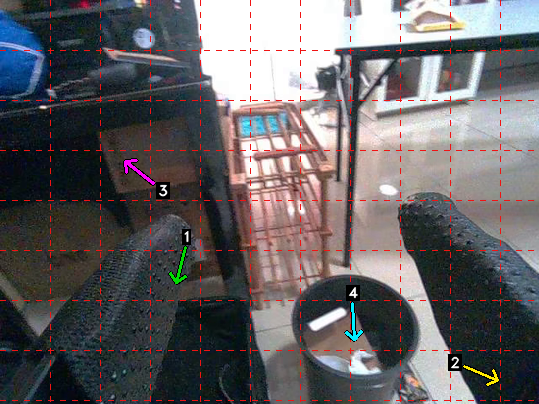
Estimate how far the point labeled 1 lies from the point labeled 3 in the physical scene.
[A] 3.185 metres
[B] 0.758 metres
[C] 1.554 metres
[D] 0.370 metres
[B]
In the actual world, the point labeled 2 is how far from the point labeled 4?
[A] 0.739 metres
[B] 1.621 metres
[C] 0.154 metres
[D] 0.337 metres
[A]
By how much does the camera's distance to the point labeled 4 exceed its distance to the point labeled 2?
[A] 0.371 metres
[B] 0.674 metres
[B]
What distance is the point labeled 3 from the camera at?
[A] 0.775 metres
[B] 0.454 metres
[A]
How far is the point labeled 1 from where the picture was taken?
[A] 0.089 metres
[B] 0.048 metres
[A]
